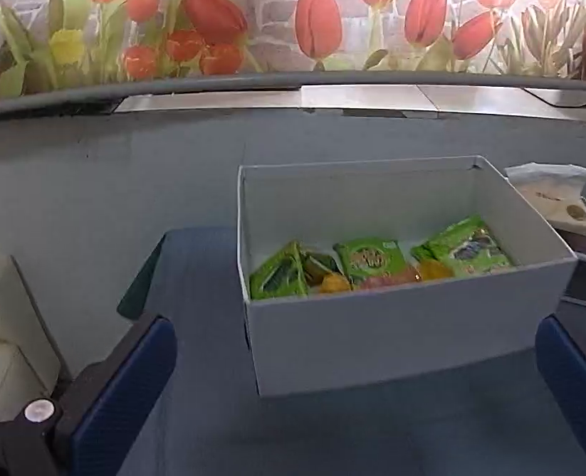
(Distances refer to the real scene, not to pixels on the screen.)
[request] What is the Euclidean distance between point (269, 240) and point (176, 27)? Round it. Spell it out.
[reply] eleven inches
[request] Is the separation between point (176, 27) and the camera under 30 inches? Return a boolean.
[reply] true
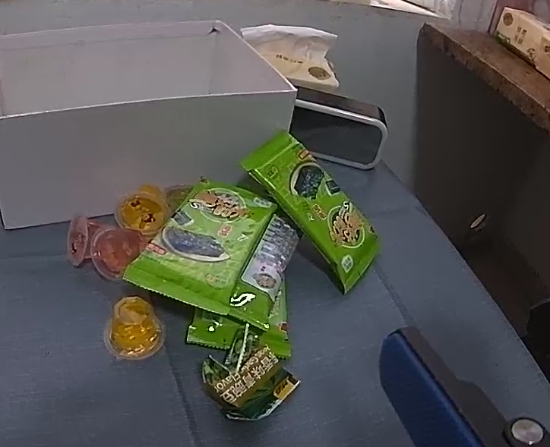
[request] What is the Euclidean distance between point (176, 154) and point (14, 418)? Round it. Spell it out.
[reply] ten inches
[request] Is the separation between point (338, 259) and the camera under 23 inches? Return a boolean.
[reply] true
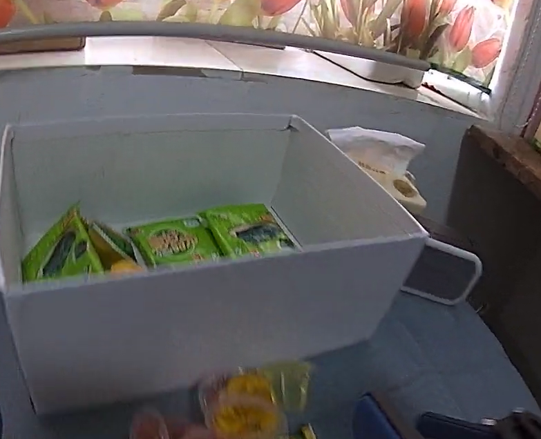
[request] What is the Euclidean distance between point (338, 295) and point (352, 34)? Round it. Spell it out.
[reply] seventeen inches
[request] Is the separation between point (417, 57) and the camera under 20 inches? Return a boolean.
[reply] false
